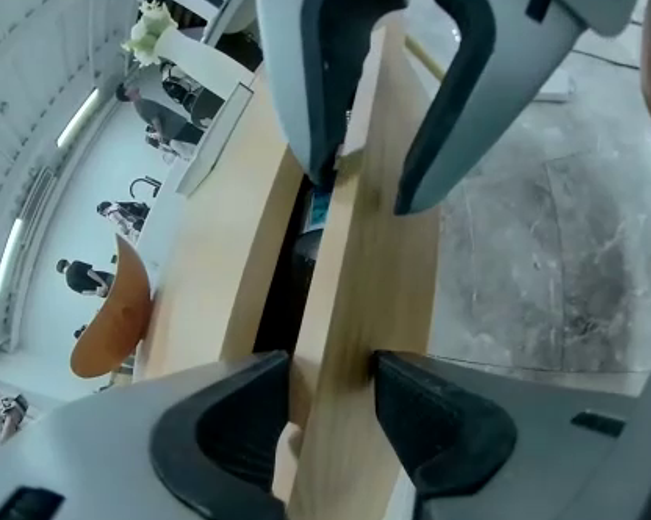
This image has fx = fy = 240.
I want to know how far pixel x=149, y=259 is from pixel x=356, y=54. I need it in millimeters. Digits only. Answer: 1649
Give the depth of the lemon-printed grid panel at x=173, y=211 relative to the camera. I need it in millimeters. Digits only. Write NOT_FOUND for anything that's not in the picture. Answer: NOT_FOUND
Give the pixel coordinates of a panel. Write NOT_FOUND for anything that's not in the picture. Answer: x=362, y=265
